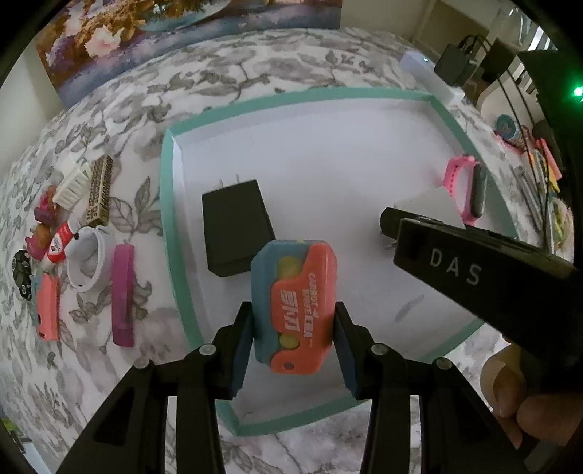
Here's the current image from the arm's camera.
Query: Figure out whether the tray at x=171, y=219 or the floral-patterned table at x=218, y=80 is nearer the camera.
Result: tray
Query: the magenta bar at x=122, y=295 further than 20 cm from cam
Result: No
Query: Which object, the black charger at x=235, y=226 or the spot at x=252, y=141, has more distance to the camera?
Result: spot at x=252, y=141
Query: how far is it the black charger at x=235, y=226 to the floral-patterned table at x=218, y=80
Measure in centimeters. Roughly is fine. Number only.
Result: 21
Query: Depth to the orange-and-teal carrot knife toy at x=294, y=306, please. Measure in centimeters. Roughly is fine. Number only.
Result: 11
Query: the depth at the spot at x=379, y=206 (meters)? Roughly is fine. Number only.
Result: 0.16
